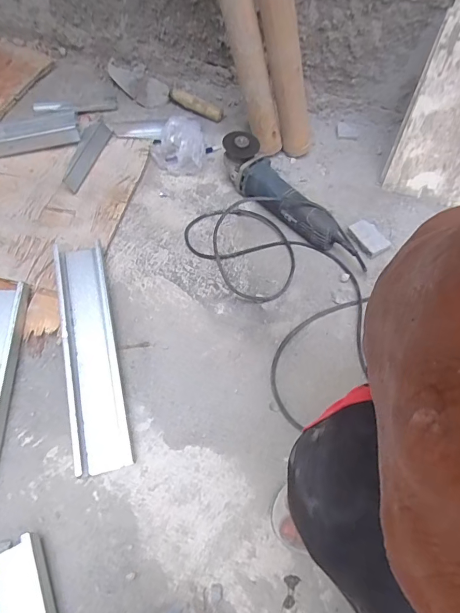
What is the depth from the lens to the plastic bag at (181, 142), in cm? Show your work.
Edges: (177, 116), (177, 175)
Actual size parallel to the image plane ≈ 12.2 cm
Apparent size = 175 − 116 = 59 px
Focal length ≈ 410 px
Depth = focal length × actual size ÷ apparent size = 410 × 12.2 ÷ 59 = 84.8 cm
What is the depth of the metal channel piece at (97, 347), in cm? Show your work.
Edges: (82, 248), (105, 473)
Actual size parallel to the image plane ≈ 35.3 cm
Apparent size = √((105 − 82)² + (473 − 248)²) = 226 px
Depth = focal length × actual size ÷ apparent size = 410 × 35.3 ÷ 226 = 64.0 cm
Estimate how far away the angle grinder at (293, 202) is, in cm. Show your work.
Edges: (227, 133), (364, 271)
Actual size parallel to the image plane ≈ 35.9 cm
Apparent size = √((364 − 227)² + (271 − 133)²) = 194 px
Depth = focal length × actual size ÷ apparent size = 410 × 35.9 ÷ 194 = 75.9 cm
